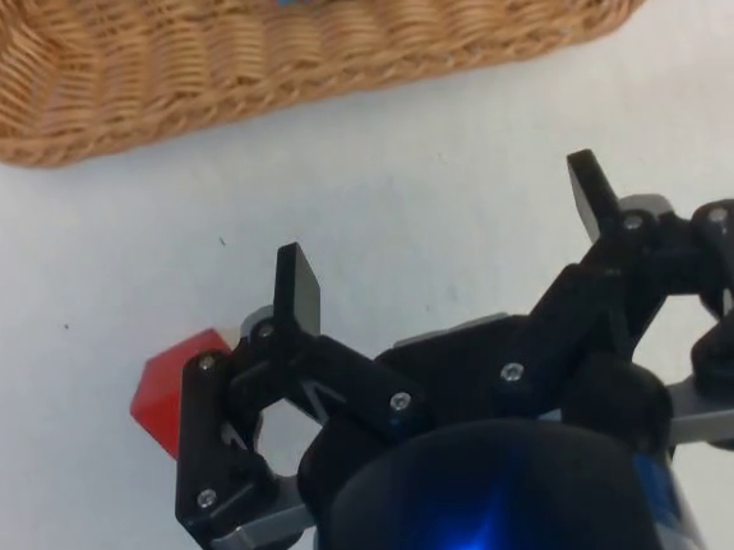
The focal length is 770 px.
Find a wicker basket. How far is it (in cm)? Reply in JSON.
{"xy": [42, 82], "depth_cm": 35.4}
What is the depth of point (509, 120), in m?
0.384
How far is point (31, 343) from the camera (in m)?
0.472
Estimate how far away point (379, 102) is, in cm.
38.1
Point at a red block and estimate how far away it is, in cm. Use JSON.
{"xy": [156, 402], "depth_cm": 42.9}
